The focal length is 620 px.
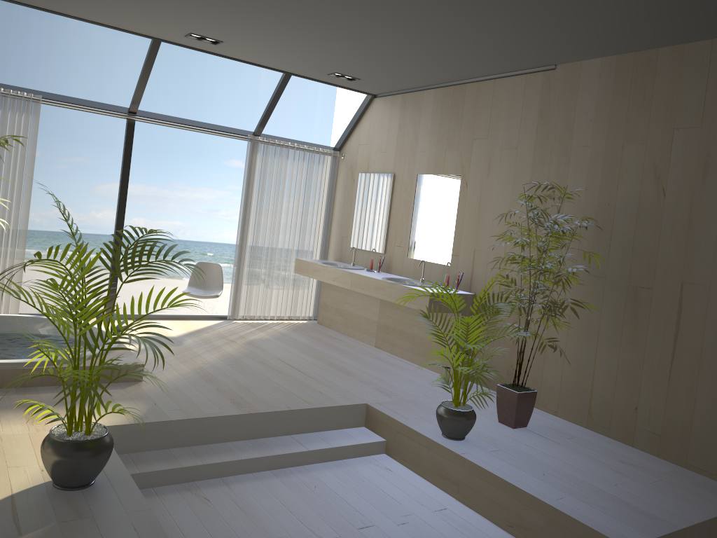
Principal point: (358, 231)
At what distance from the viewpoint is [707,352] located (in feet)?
12.7

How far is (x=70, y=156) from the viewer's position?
1537cm

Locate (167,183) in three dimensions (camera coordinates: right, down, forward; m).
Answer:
(-5.07, -1.29, 16.46)

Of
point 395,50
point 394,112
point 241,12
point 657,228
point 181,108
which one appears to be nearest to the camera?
point 657,228

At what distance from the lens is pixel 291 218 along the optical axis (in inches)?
286

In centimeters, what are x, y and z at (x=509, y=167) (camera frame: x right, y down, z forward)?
(131, -55, 536)

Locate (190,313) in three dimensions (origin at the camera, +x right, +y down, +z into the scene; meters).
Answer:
(-4.59, 2.22, 16.89)

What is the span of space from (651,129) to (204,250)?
46.3 feet

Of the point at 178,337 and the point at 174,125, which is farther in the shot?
the point at 174,125

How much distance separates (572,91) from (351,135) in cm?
313

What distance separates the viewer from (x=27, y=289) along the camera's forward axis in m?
15.1

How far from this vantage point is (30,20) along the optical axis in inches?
577

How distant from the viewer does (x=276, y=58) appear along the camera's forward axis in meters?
5.95

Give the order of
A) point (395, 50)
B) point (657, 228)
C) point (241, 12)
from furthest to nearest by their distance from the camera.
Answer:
point (395, 50) → point (241, 12) → point (657, 228)

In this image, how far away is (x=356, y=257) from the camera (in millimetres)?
7166

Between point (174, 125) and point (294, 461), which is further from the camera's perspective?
point (174, 125)

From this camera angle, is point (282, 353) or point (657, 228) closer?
point (657, 228)

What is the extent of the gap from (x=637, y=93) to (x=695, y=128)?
0.52 meters

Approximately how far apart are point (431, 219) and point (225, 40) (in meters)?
2.56

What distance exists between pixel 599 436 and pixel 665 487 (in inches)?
31.4

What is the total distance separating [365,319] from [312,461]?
2.80m

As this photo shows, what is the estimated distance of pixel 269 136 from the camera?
23.5 feet

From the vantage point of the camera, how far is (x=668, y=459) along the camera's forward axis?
4.03 metres
